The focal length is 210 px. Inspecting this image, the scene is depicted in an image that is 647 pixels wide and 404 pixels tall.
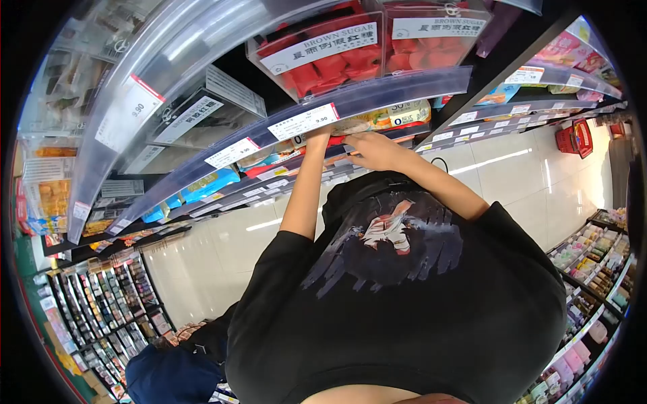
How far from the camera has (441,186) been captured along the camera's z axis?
35.2 centimetres

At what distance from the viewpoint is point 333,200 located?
1.727 ft

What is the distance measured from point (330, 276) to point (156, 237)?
5.736 ft

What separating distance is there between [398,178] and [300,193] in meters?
0.214

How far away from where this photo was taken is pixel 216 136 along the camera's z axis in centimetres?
25.3

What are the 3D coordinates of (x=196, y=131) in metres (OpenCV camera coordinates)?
(-0.169, -0.096, 0.220)

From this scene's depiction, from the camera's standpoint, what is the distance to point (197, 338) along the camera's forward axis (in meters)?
0.673

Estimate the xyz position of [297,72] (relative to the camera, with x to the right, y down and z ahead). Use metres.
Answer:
(-0.027, -0.130, 0.171)

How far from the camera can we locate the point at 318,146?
1.326 ft

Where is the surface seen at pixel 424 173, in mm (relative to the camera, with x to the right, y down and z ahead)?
(192, -63, 367)

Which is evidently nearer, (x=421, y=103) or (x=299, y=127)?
(x=299, y=127)

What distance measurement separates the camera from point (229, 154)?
0.985 feet

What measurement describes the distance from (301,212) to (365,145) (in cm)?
19.2

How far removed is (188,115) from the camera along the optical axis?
0.165 meters

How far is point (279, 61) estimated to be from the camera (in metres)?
0.143

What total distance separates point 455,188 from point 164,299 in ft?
10.935

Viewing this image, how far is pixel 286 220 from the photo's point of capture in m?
0.418

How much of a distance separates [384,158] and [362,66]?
0.235 metres

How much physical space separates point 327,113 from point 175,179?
0.313 m
